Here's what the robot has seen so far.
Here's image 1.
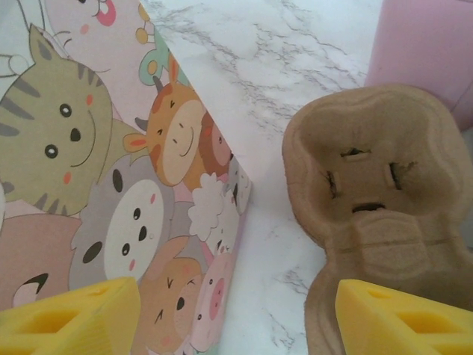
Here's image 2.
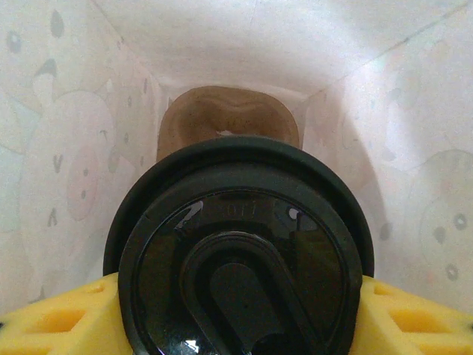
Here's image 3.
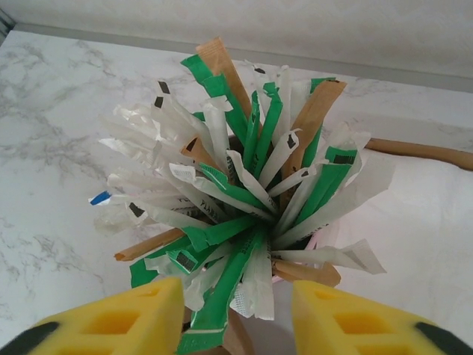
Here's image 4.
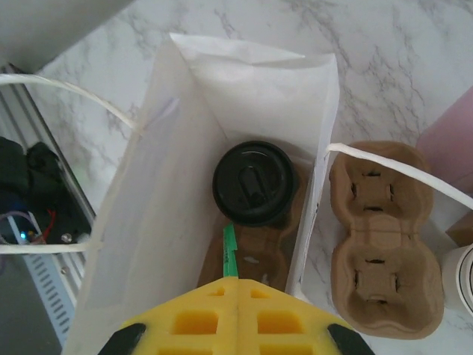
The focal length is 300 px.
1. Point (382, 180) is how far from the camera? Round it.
roughly 15 inches
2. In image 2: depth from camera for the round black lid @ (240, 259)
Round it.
roughly 3 inches
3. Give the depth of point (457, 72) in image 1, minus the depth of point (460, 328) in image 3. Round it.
-2 inches
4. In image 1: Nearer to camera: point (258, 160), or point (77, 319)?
point (77, 319)
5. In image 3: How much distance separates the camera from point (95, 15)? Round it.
roughly 19 inches
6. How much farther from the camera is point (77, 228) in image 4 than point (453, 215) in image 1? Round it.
12 inches
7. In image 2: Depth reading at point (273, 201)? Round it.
roughly 3 inches
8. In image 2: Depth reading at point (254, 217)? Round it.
roughly 3 inches
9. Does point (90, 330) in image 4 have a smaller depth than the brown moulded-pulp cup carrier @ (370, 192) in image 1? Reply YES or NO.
YES
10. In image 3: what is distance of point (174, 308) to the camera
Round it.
roughly 3 inches
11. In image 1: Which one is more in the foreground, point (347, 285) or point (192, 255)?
point (347, 285)
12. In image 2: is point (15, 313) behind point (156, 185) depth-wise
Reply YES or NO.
NO
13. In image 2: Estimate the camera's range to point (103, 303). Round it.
roughly 3 inches
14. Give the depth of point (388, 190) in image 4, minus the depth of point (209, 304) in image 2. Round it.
11 inches
